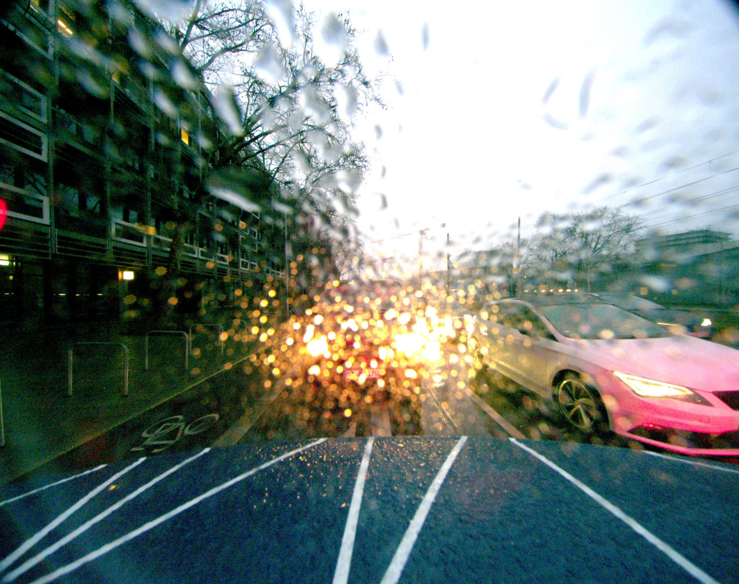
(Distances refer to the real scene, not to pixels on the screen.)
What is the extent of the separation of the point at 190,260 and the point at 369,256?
146 ft

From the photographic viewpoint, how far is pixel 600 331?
4291mm

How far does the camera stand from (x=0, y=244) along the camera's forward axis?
414 inches

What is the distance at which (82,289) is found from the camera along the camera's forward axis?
779 inches

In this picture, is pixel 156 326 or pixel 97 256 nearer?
pixel 156 326

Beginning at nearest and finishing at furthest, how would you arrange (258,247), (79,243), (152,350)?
(152,350) < (79,243) < (258,247)

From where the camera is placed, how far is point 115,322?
52.3 feet

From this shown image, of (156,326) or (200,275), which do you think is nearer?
(156,326)

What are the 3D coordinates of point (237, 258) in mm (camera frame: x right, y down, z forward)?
(-14811, -3692, 31228)

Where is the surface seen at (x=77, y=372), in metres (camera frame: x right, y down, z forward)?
(-6.56, 1.82, 6.19)

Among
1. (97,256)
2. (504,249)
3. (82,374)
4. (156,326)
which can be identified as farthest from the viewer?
(504,249)

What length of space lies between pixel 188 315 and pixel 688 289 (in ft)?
188

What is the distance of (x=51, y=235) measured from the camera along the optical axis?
1132 cm

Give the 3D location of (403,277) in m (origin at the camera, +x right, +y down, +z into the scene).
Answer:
(8.65, -3.60, 68.21)

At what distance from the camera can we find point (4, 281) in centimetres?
1481

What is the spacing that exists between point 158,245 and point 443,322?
19406 millimetres

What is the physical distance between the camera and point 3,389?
16.5 ft

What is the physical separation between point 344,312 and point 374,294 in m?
0.72

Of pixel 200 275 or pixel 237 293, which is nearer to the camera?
pixel 200 275

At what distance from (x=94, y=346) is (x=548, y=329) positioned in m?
13.2

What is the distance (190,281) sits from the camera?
76.9 feet

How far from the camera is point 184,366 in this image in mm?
7008

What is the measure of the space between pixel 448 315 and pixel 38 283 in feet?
69.4
